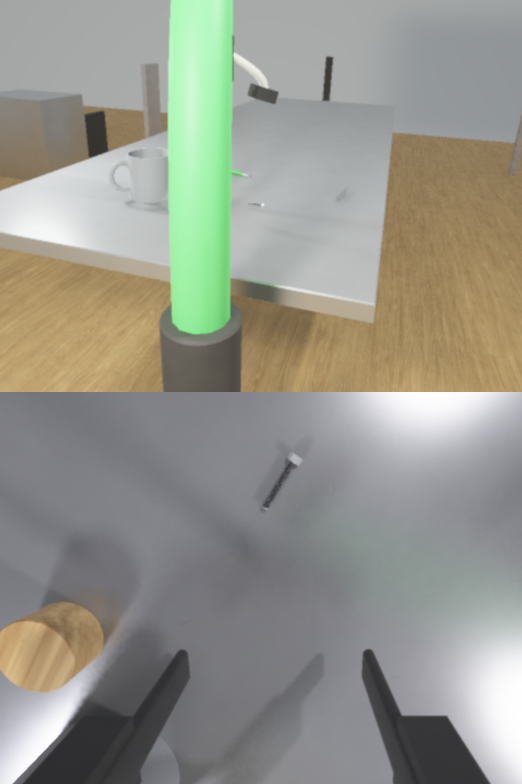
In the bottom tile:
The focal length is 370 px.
Query: How far must the end effector move forward until its tips are level with the bolt at pixel (288, 469)?
Result: Around 42 mm to go.
Query: How far must I translate sideways so my jaws align with the bolt at pixel (288, 469)?
Result: Should be 6 mm right.
Query: how much to move the arm left or right and up or down so it lines up with the cylinder at pixel (50, 646)
Result: 117 mm left and 1 mm up.
Query: Estimate how much forward motion is left before the fingertips draw even with the cylinder at pixel (50, 646).
Result: About 16 mm.
Query: From what the wrist cam shows, up or down to be dead-on the bolt at pixel (288, 469)?
Result: The gripper should go up.
